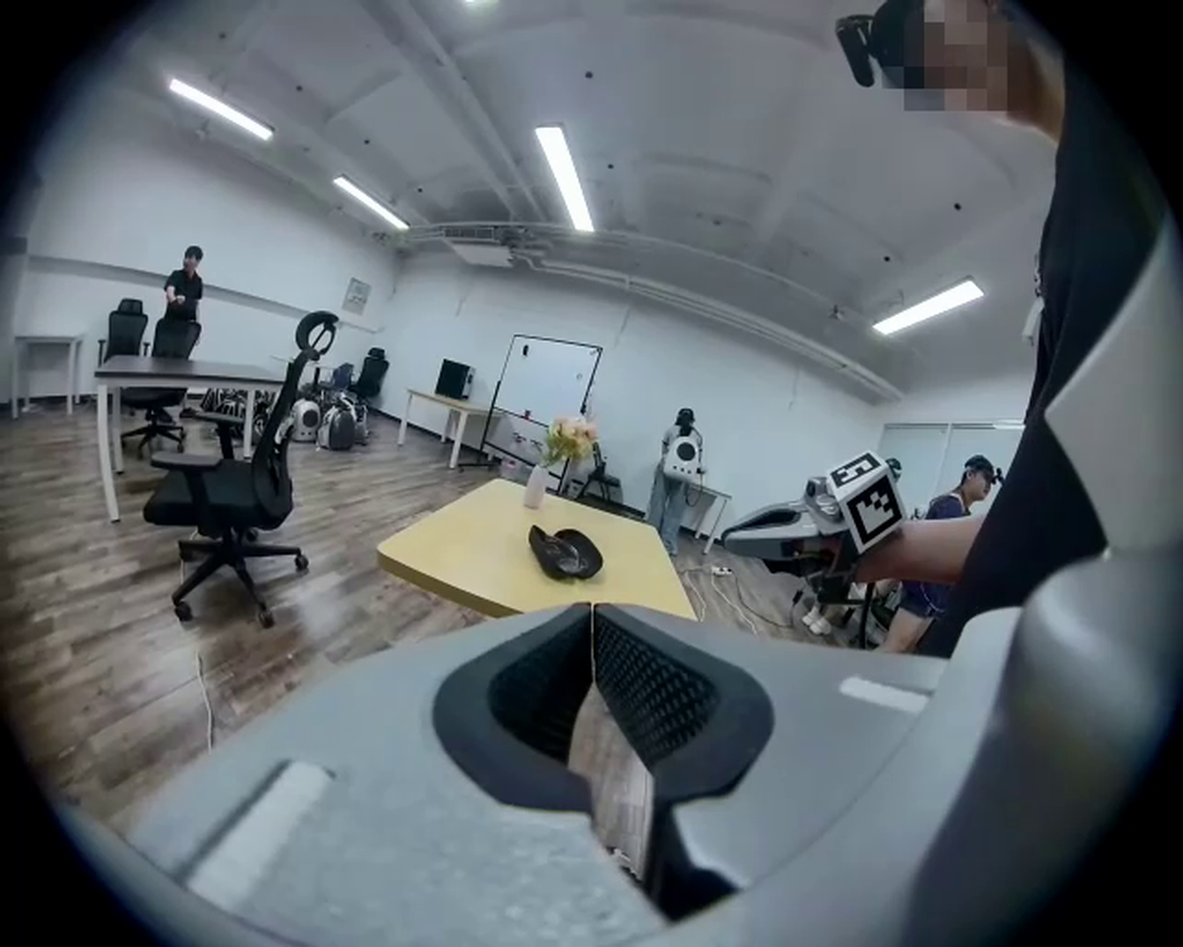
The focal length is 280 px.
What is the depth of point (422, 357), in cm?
418.4
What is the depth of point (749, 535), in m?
0.282
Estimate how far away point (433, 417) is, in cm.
429.4
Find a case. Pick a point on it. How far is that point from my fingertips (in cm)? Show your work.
Where the fingertips would meet: pixel (610, 598), depth: about 11.0 cm
Case: pixel (564, 548), depth: about 57.9 cm
Ahead = object depth - fingertip depth = 57.9 - 11.0 = 46.9 cm
Right of the fingertips: about -6.5 cm
Down from the fingertips: about 11.3 cm
Straight-line distance = sqrt(ahead^2 + right^2 + down^2) = sqrt(46.9^2 + (-6.5)^2 + 11.3^2) = 48.7 cm
